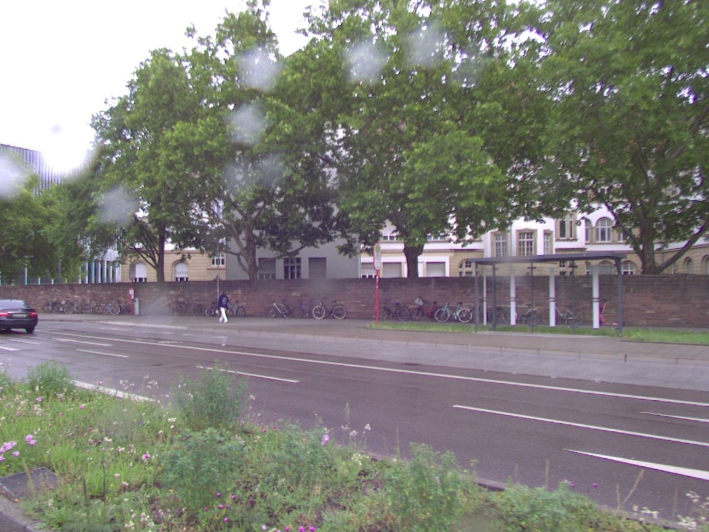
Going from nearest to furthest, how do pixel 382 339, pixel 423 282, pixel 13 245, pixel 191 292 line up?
1. pixel 382 339
2. pixel 423 282
3. pixel 191 292
4. pixel 13 245

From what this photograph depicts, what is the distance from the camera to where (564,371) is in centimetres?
1206

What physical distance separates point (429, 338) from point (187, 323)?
595 inches

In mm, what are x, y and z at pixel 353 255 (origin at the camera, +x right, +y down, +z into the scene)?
(-108, -695, 37380)

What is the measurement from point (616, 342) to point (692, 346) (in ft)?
5.94

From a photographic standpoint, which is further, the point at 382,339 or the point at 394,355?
the point at 382,339

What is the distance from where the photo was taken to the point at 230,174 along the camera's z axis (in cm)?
2542

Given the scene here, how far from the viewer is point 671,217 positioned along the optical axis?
86.2ft

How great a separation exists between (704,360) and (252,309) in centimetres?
2347

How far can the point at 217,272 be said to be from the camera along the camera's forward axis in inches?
2216

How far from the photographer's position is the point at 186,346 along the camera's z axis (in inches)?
706

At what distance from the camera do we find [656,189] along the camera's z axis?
26813 mm

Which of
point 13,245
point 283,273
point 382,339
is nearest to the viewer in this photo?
point 382,339

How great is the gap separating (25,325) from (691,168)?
2747 cm

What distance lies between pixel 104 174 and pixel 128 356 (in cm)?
2449

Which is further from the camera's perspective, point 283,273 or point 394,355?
point 283,273

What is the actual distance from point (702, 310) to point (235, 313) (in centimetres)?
2252

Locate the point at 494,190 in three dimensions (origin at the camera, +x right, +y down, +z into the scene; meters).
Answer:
(5.67, -3.01, 23.22)

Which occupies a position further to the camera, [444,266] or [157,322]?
[444,266]

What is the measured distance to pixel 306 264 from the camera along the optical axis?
4257cm

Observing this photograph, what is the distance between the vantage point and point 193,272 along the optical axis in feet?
185

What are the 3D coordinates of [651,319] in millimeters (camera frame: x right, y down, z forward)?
(12941, 2284, 25721)

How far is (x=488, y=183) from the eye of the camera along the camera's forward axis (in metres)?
20.2
